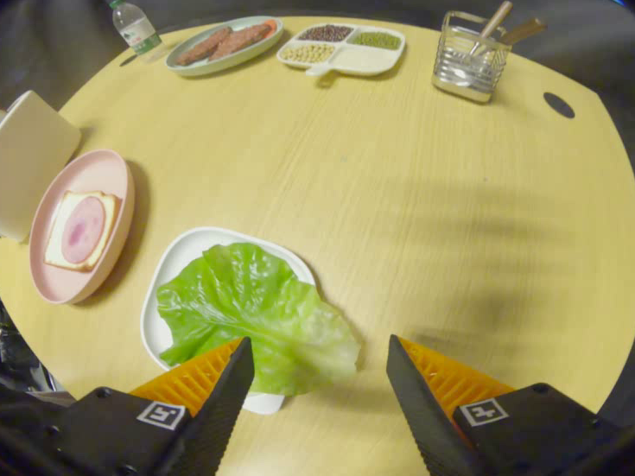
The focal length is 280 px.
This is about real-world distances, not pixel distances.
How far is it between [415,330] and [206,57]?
52.3 centimetres

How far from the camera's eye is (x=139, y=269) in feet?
0.803

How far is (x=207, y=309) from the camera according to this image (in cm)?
19.4

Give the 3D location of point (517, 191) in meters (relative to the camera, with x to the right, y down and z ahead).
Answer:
(0.192, -0.051, 0.220)

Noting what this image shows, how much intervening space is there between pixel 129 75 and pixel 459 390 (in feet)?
2.374

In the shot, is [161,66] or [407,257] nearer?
[407,257]

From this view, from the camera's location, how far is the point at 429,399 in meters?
0.082

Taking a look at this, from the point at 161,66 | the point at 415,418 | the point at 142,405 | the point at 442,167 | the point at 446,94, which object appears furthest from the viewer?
the point at 161,66

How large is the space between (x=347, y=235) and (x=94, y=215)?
273 millimetres

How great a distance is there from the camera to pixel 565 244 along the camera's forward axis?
19.7 cm

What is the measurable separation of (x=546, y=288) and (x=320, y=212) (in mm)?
222

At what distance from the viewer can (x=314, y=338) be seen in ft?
0.614

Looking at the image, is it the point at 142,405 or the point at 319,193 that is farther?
the point at 319,193

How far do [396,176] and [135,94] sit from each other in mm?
468

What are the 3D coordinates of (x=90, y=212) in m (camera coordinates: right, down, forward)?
(-0.259, -0.033, 0.245)

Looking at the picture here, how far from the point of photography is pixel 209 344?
0.627ft

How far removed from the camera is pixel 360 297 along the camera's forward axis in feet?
0.691

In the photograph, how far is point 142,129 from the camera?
31.5cm

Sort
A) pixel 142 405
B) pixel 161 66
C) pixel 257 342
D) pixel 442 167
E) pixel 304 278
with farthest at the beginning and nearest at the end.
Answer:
pixel 161 66 > pixel 442 167 > pixel 304 278 > pixel 257 342 > pixel 142 405

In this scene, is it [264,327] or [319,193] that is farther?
[319,193]

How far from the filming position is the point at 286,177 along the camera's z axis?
257mm

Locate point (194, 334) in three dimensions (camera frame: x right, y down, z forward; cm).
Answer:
(-9.4, 8.4, 19.0)

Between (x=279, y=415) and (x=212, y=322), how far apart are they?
0.102 meters
